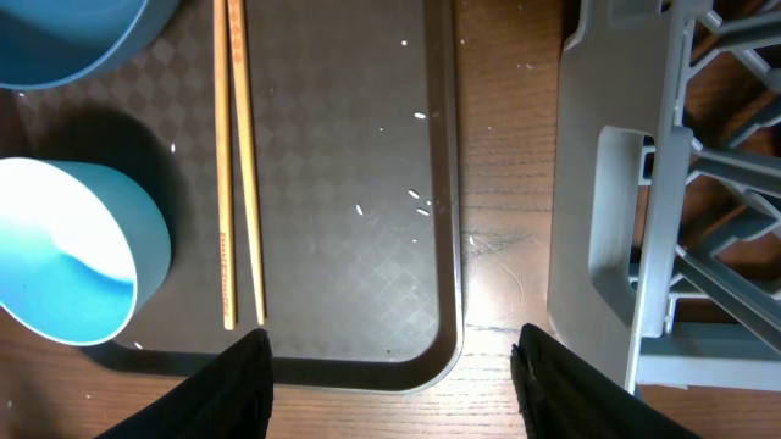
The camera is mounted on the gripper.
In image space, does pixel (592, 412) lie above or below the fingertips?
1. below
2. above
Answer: 1. below
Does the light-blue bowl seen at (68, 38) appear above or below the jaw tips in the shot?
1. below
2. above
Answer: 2. above
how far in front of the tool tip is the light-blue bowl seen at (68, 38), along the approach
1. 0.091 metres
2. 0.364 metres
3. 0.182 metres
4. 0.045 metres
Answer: 3. 0.182 metres
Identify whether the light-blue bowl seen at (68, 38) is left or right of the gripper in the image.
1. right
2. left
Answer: 2. left
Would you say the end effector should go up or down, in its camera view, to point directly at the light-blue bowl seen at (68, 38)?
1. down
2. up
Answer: 2. up
